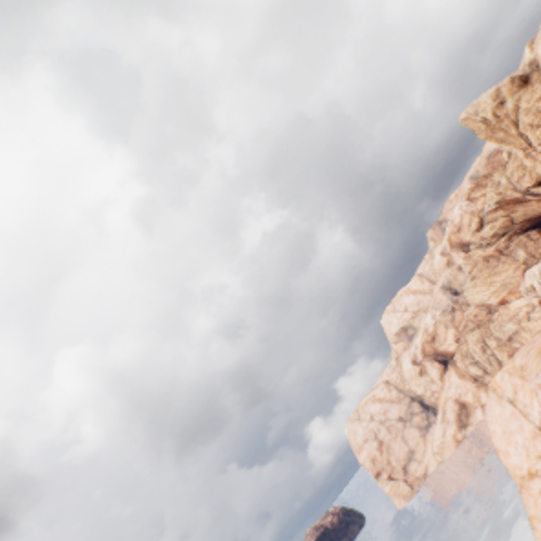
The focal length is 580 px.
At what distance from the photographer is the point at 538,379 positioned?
32.1m

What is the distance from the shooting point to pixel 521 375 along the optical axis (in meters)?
36.9

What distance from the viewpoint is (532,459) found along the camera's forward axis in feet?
124

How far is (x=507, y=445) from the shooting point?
3984 centimetres
